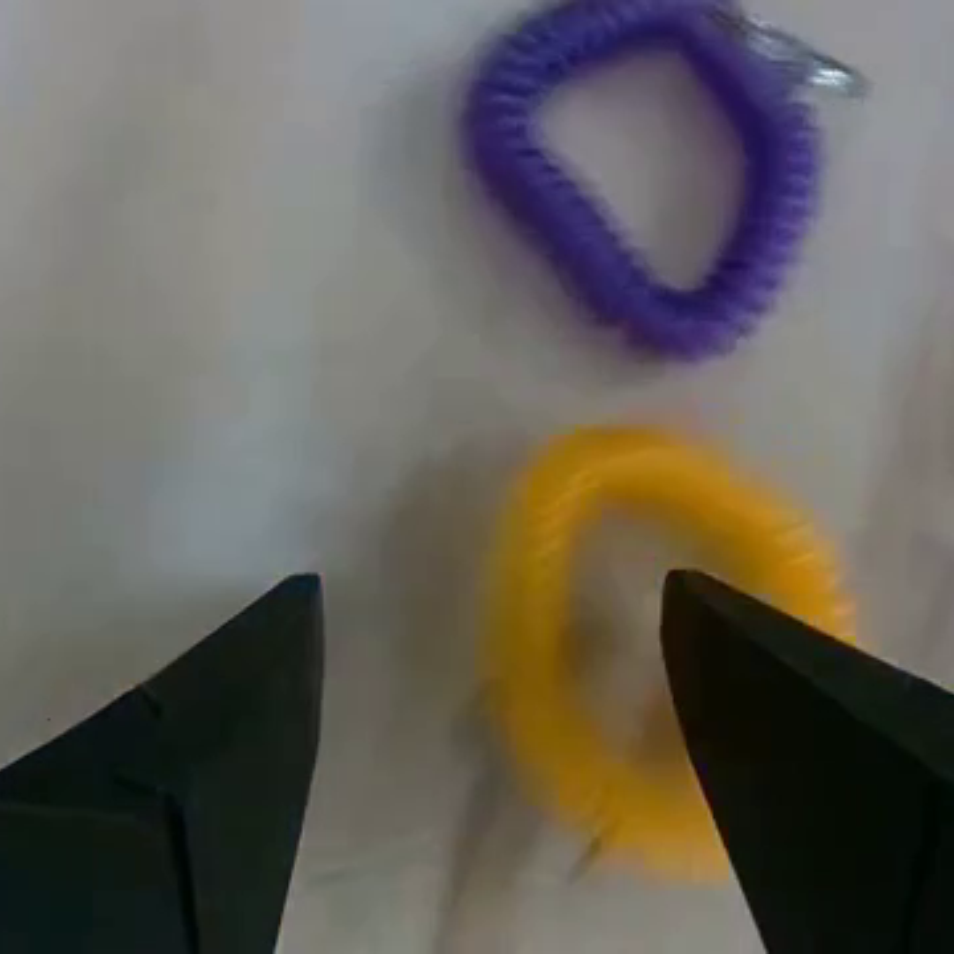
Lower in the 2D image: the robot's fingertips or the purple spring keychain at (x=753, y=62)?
the robot's fingertips
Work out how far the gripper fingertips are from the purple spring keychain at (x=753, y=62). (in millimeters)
84 mm
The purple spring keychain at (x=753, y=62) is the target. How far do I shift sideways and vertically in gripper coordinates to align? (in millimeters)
right: 35 mm; up: 67 mm
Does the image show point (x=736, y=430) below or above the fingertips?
above
